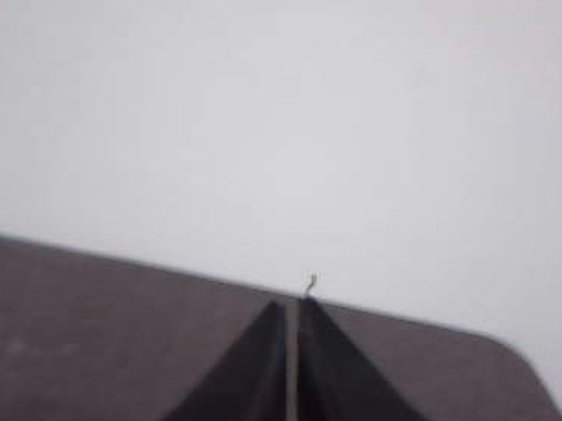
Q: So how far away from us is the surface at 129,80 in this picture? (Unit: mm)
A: 729 millimeters
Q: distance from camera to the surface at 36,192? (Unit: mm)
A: 774 millimeters
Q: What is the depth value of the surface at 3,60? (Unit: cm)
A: 71.8 centimeters
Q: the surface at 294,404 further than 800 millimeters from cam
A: Nope
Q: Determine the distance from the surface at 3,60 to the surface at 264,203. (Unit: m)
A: 0.315 meters
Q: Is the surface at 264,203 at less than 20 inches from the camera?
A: Nope
